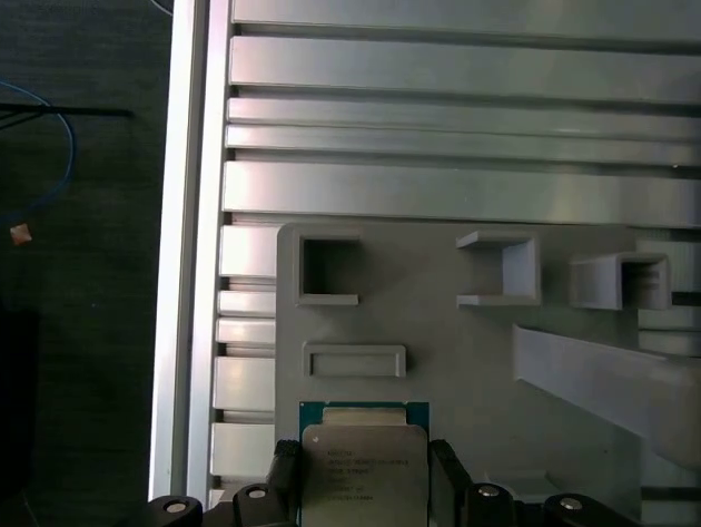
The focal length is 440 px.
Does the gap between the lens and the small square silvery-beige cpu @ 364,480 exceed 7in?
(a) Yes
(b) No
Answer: b
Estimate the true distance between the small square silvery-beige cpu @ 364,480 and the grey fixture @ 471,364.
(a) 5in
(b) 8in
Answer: a
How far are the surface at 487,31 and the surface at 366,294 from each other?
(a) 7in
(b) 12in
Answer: a
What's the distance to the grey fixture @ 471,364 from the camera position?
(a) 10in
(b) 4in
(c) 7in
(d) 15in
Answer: a
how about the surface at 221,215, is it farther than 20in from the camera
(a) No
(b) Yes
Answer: a
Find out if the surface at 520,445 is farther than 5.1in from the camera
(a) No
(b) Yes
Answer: b
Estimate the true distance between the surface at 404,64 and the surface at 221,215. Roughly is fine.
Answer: 6in
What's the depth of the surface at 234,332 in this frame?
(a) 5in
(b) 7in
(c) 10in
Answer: c
